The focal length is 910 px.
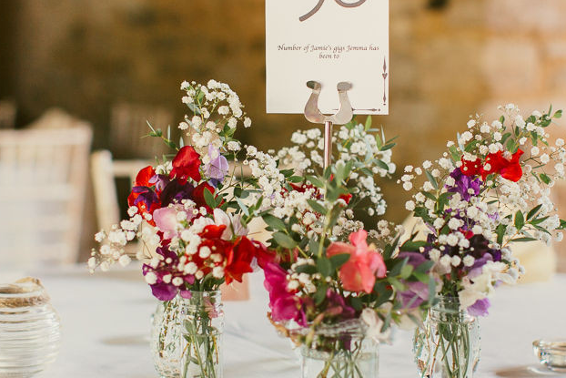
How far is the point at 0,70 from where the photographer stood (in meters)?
6.86

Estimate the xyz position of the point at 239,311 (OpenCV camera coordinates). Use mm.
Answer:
(-73, 208, 1540)

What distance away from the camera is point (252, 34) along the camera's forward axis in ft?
13.9

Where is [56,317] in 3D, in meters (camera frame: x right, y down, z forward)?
(-0.30, 0.17, 1.20)

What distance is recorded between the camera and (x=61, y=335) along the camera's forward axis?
48.8 inches

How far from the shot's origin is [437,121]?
131 inches

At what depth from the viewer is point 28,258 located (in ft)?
11.8

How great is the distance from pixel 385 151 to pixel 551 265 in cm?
83

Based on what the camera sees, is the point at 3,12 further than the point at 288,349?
Yes

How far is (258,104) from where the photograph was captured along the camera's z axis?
4169 mm

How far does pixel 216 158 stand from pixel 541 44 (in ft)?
7.90

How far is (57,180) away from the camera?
359 cm

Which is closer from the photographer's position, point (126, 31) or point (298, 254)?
point (298, 254)

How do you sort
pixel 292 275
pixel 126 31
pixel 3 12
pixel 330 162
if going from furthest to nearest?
pixel 3 12 > pixel 126 31 > pixel 330 162 > pixel 292 275

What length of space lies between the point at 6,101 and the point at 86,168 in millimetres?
3192

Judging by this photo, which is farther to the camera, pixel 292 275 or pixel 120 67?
pixel 120 67

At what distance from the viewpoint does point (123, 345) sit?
52.5 inches

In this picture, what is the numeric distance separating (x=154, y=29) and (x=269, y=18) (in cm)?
396

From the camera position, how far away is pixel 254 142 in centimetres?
425

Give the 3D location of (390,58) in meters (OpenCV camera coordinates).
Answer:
(0.40, -0.48, 3.38)

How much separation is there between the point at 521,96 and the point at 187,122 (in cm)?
236

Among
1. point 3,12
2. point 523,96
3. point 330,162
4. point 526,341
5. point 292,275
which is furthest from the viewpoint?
point 3,12

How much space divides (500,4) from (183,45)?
6.62 ft
